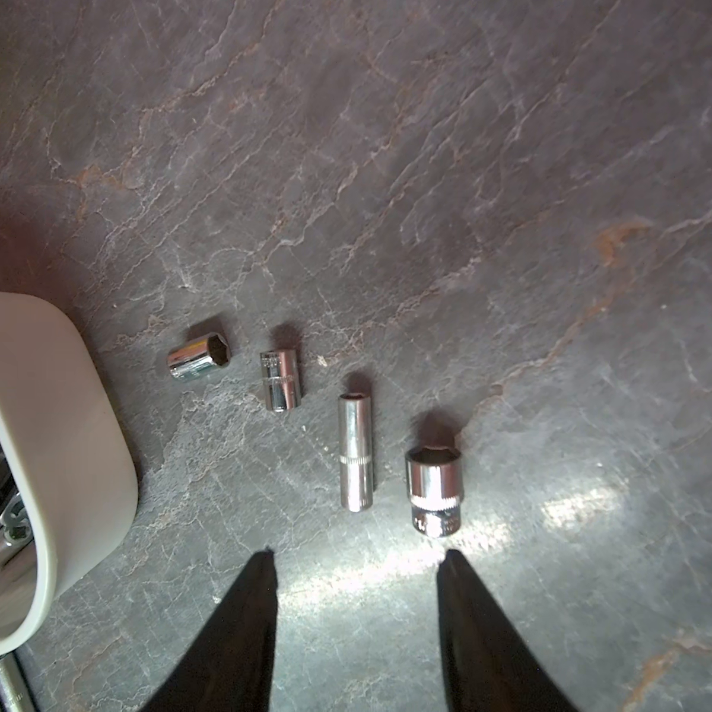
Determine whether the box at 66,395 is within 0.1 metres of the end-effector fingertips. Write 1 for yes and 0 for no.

0

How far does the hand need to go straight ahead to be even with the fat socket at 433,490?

Something like 57 millimetres.

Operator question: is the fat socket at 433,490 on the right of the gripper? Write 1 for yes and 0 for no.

1

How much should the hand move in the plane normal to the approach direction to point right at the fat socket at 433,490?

You'd move 32 millimetres right and 31 millimetres down.

